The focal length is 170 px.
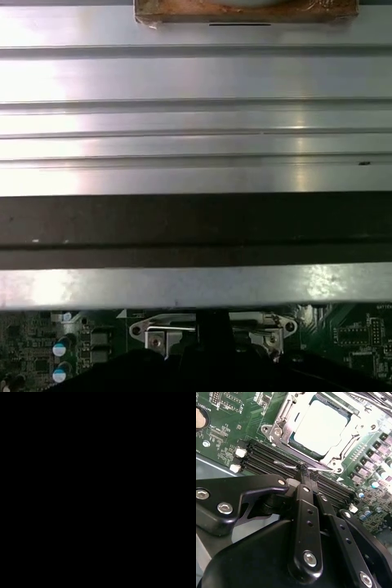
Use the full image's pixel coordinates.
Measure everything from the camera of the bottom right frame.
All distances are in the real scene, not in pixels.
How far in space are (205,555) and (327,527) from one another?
6.3 centimetres

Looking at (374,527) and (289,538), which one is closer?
(289,538)

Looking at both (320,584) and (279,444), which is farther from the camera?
(279,444)

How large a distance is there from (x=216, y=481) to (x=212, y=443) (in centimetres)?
12.1

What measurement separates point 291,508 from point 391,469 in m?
0.144

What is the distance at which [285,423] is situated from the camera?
0.529ft

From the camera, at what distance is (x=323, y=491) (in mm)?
209

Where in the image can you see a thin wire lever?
(285, 465)

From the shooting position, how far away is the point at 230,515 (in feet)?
0.229

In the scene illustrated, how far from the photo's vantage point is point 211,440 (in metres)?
0.180

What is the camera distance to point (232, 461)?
0.633ft

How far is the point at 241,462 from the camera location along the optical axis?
0.583 feet

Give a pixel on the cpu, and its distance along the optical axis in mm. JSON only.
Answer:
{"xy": [320, 425], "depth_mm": 160}

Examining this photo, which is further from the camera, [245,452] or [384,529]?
[384,529]

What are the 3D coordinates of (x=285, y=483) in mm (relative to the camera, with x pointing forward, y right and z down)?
(114, -6, -4)

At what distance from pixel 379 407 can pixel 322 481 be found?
0.094 m

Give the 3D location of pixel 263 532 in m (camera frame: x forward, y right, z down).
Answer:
(0.074, -0.014, 0.019)

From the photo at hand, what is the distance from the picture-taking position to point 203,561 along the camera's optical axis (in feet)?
0.213

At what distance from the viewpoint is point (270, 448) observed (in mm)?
182

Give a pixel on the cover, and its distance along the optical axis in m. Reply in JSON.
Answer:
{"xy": [280, 421], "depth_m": 0.161}

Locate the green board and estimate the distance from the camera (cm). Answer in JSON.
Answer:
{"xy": [229, 406], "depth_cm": 16.1}
